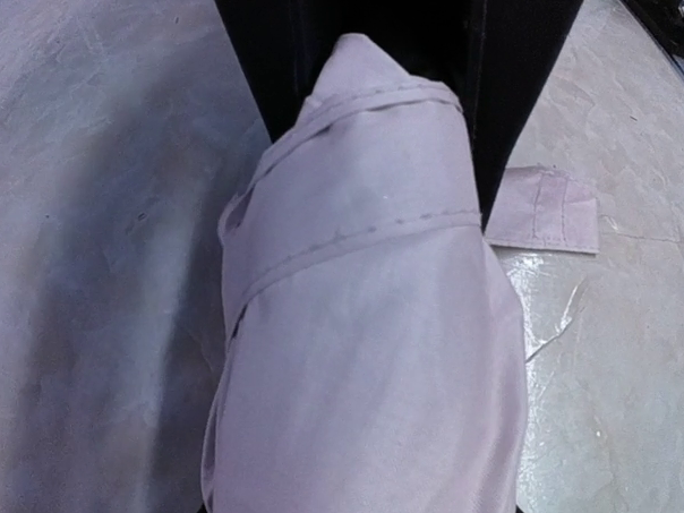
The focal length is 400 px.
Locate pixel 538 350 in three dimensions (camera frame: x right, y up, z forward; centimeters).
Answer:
(6.1, -2.9, 11.3)

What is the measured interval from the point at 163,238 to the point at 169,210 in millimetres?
12

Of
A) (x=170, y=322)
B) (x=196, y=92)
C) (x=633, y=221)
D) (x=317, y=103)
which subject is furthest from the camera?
(x=196, y=92)

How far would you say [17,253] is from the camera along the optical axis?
0.412ft

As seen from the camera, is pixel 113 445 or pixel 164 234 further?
pixel 164 234

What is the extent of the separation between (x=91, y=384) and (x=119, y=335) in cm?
1.9

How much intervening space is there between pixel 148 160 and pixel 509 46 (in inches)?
5.45

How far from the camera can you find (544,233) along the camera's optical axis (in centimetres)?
13.3

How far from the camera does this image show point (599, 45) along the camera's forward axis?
0.683 feet

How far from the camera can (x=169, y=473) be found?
0.308ft

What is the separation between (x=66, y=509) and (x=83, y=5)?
342mm

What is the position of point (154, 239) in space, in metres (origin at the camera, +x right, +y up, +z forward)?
(-0.065, 0.006, 0.129)

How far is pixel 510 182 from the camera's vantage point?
143 millimetres

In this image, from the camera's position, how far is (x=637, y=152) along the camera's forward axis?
0.519ft

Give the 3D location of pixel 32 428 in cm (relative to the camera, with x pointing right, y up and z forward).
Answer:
(-10.2, -5.6, 9.5)

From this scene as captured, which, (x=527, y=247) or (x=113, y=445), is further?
(x=527, y=247)

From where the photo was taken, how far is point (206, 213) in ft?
0.441

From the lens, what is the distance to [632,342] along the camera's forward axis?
113 millimetres

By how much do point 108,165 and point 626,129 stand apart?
250 mm

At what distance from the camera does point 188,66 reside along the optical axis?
0.178 metres

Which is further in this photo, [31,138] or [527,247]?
[31,138]

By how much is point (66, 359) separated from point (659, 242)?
0.759 ft

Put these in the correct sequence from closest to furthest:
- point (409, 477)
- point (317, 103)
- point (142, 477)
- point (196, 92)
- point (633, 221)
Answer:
point (409, 477), point (317, 103), point (142, 477), point (633, 221), point (196, 92)
